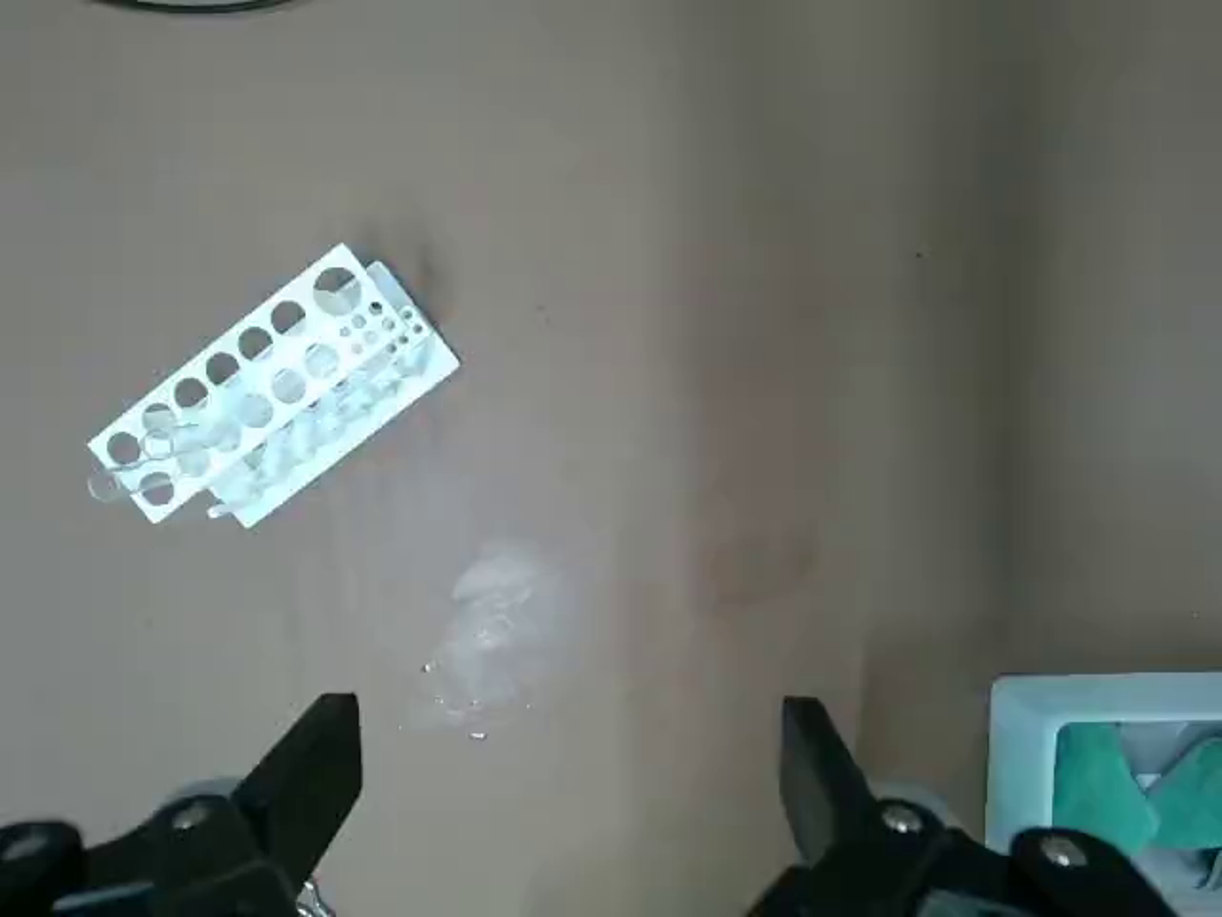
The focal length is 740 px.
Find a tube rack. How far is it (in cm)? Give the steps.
Location: (268, 386)
Edges: (140, 507), (410, 297)
Size in the image = √((410 − 140)² + (507 − 297)²) = 342 px
True size ≈ 23.9 cm
Depth = focal length × true size ÷ size in the image = 740 × 23.9 ÷ 342 = 51.7 cm
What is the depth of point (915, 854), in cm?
8.9
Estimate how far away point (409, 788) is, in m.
0.637
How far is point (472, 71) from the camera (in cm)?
55.0
